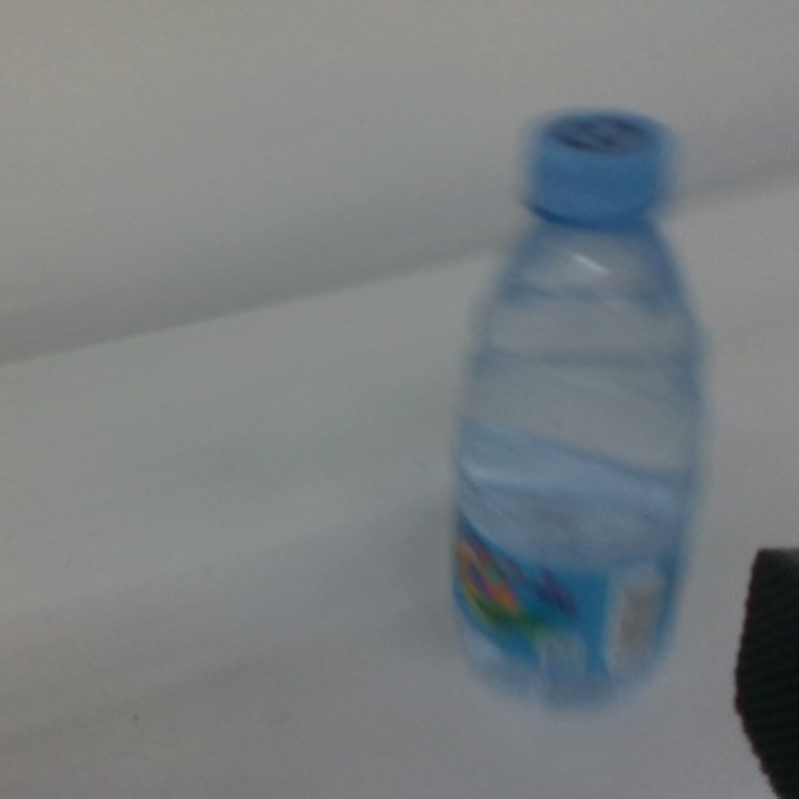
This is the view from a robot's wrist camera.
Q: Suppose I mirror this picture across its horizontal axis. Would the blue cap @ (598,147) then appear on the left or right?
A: right
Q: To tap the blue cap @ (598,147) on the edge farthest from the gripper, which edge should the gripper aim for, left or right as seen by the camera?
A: right
